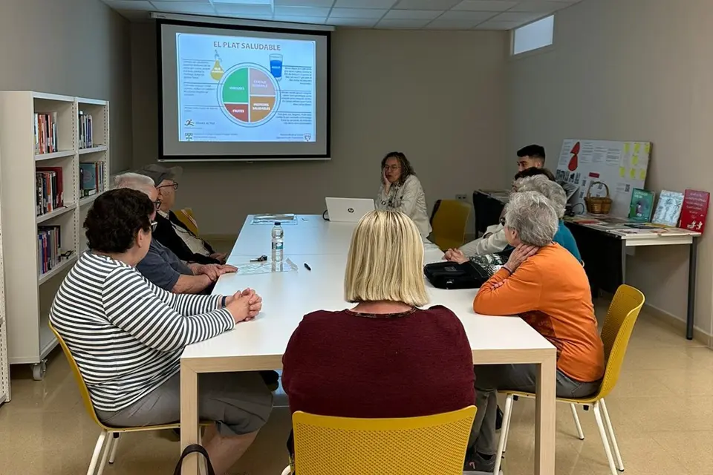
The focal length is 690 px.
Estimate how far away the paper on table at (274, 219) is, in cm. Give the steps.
Endpoints: (252, 218), (297, 218)
True size ≈ 33.8 cm
Size in pixels = 297 − 252 = 45 px
Distance = focal length × true size ÷ size in pixels = 690 × 33.8 ÷ 45 = 518.3 cm
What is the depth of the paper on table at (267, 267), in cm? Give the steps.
Endpoints: (237, 271), (297, 266)
True size ≈ 28.6 cm
Size in pixels = √((297 − 237)² + (271 − 266)²) = 60 px
Distance = focal length × true size ÷ size in pixels = 690 × 28.6 ÷ 60 = 328.9 cm
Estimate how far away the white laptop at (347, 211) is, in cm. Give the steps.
Endpoints: (326, 207), (375, 208)
True size ≈ 36.6 cm
Size in pixels = √((375 − 326)² + (208 − 207)²) = 49 px
Distance = focal length × true size ÷ size in pixels = 690 × 36.6 ÷ 49 = 515.4 cm
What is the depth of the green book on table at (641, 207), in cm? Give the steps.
Endpoints: (644, 189), (638, 221)
True size ≈ 24.0 cm
Size in pixels = √((644 − 638)² + (221 − 189)²) = 33 px
Distance = focal length × true size ÷ size in pixels = 690 × 24.0 ÷ 33 = 501.8 cm
